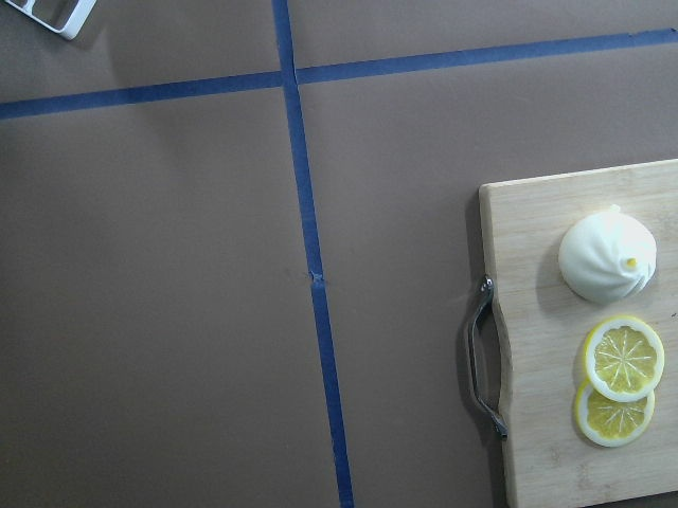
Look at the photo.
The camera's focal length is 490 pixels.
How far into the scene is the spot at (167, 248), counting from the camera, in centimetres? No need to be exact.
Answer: about 32cm
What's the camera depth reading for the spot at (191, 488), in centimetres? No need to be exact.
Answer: about 34cm
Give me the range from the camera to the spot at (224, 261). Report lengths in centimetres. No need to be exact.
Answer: about 33cm
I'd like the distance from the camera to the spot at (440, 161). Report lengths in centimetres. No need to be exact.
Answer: about 33cm
